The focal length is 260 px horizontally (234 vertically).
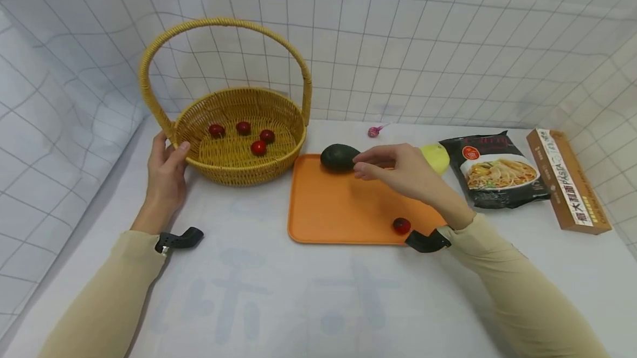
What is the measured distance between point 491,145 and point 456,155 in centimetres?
7.5

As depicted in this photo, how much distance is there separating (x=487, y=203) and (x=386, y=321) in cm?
30.7

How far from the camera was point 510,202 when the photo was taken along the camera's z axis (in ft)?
1.600

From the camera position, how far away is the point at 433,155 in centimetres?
48.5

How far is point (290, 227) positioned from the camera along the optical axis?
466 mm

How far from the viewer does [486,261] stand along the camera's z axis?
12.37 inches

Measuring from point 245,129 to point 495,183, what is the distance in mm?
534

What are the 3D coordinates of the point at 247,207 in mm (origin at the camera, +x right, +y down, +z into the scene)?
(-132, 59, 488)

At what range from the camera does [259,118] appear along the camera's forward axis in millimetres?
621

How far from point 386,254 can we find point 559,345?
236mm

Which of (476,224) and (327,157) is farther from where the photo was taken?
(327,157)

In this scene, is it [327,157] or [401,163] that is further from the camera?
[327,157]

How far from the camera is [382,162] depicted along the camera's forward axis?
0.437 m

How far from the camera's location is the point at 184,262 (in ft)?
1.410

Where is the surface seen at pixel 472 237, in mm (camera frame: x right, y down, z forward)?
(196, 82, 320)

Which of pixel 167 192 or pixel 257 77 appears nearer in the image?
pixel 167 192

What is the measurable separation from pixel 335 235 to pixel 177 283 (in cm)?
26.1

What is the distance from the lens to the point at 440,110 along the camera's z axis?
0.616 metres

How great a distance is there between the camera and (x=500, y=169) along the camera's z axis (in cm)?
50.1

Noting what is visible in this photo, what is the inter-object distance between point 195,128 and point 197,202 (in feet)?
0.620

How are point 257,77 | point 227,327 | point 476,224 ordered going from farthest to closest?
point 257,77, point 227,327, point 476,224

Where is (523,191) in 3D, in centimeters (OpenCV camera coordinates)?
(40.0, 2.7, 48.5)

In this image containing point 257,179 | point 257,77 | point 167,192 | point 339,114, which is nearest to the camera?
point 167,192
